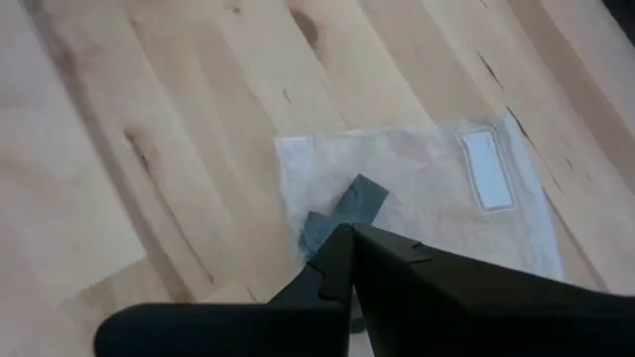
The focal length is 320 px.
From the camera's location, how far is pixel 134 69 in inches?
6.92

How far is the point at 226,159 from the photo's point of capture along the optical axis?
0.571 ft

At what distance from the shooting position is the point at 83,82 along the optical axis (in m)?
0.170

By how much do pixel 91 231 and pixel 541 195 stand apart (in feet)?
0.840

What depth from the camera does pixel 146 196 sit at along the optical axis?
16.4cm

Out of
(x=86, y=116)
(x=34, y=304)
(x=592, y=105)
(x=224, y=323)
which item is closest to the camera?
(x=224, y=323)

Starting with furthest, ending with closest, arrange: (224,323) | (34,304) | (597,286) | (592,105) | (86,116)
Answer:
1. (592,105)
2. (597,286)
3. (86,116)
4. (34,304)
5. (224,323)

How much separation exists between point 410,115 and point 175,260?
0.511ft

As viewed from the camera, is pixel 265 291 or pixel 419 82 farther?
pixel 419 82

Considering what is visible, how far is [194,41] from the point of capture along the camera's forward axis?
185mm

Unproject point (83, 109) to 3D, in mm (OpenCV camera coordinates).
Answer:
(-124, -38, 167)

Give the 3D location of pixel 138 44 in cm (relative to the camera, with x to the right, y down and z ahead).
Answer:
(-10.2, -7.7, 17.9)

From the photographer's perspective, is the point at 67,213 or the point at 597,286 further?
the point at 597,286

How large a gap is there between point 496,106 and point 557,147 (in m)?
0.049

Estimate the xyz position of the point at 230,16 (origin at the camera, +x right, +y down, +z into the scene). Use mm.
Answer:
(-53, -99, 192)

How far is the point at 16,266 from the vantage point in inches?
5.84

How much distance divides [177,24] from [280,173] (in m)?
0.106

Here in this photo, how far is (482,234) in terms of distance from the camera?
189mm

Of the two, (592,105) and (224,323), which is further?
(592,105)

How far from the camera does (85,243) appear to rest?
15.5 cm

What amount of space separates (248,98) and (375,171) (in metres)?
0.084

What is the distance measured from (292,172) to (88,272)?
4.34 inches

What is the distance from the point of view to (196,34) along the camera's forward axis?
0.610 ft
